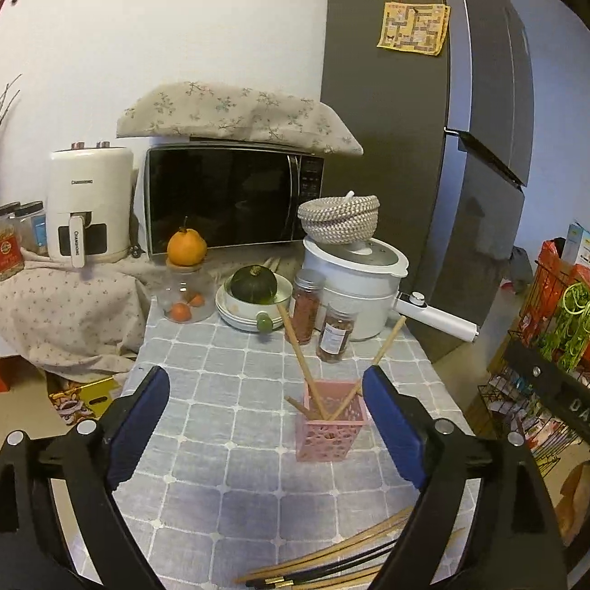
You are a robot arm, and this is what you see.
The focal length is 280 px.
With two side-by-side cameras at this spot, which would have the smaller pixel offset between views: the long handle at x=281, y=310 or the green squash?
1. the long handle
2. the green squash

2

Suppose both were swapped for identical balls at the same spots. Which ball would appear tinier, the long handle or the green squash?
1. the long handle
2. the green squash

2

